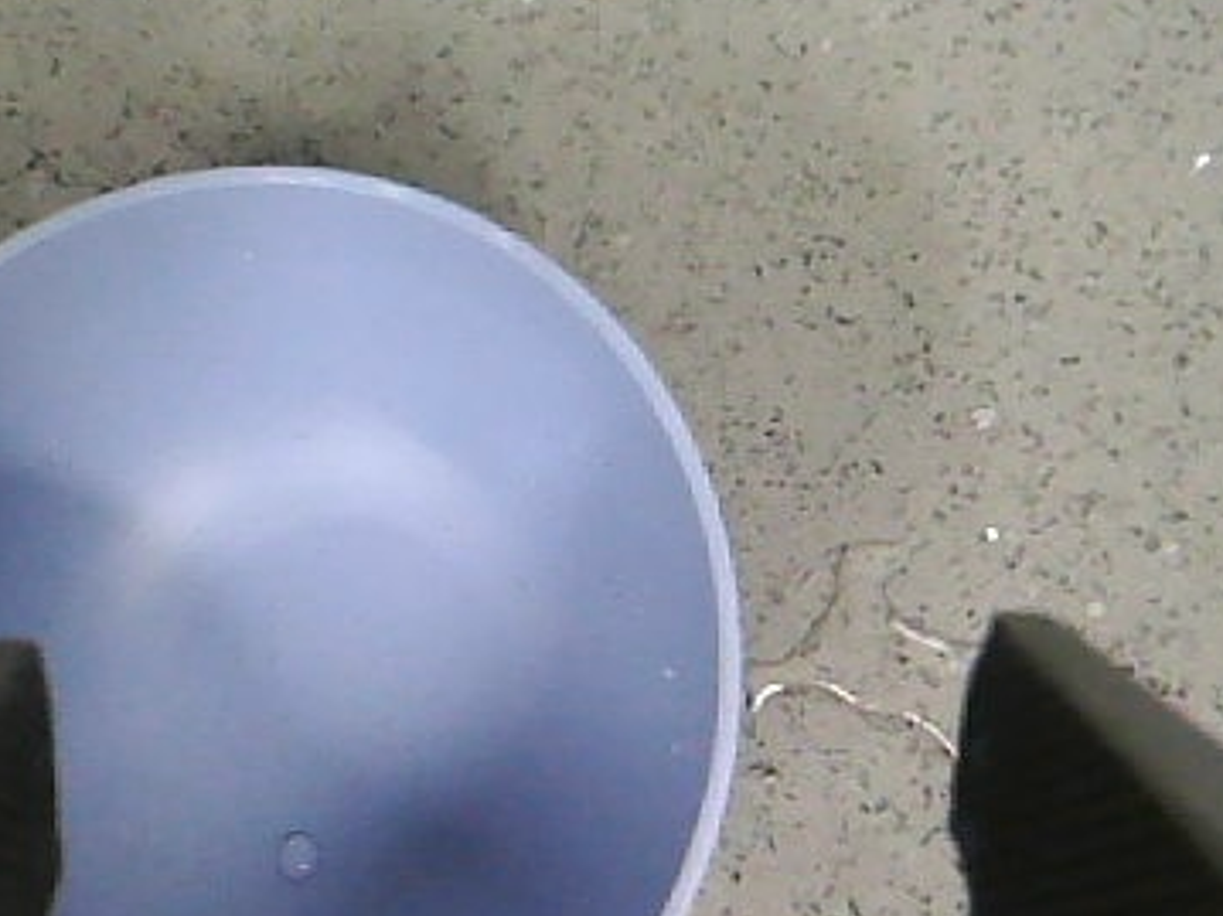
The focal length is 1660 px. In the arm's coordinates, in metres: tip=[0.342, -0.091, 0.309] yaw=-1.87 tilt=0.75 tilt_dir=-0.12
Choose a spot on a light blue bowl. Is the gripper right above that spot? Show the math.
Light blue bowl: pixel (240, 638)
Spot straight below the gripper: (684, 849)
Gap right in the image ≈ -0.083 m
Gap up in the image ≈ 0.043 m
Image right, in the arm's axes = (cos(yaw), sin(yaw)) = (cos(-1.87), sin(-1.87)) = (-0.295, -0.956)
Image up, in the arm's axes = (-sin(yaw), cos(yaw)) = (0.956, -0.295)
Move = gap right × image right + gap up × image up = -0.083 × (-0.295, -0.956) + 0.043 × (0.956, -0.295) = (0.066, 0.067) m
New position = tip + move = (0.342, -0.091) + (0.066, 0.067) = (0.408, -0.024) m
Distance to move = √(0.066² + 0.067²) = 0.094 m
Lined up (within 0.02 m)? 0.094 ≥ 0.02, so no
